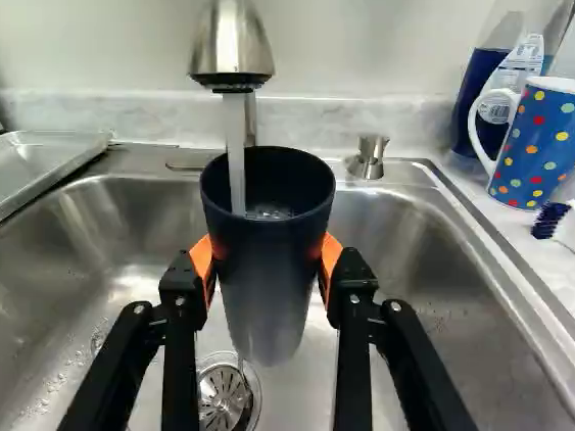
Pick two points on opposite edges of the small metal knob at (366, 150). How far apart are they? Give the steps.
True span ≈ 6.5 cm
Edge pixels: (362, 178), (369, 134)
Span in pixels = √((369 − 362)² + (178 − 134)²) = 45 px
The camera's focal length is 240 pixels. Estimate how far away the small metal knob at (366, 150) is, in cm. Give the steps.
Distance from the camera = focal length × true span ÷ span in pixels = 240 × 6.5 ÷ 45 = 34.7 cm
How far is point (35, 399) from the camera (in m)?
0.30
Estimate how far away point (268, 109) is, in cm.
42.8
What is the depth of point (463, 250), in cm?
26.2
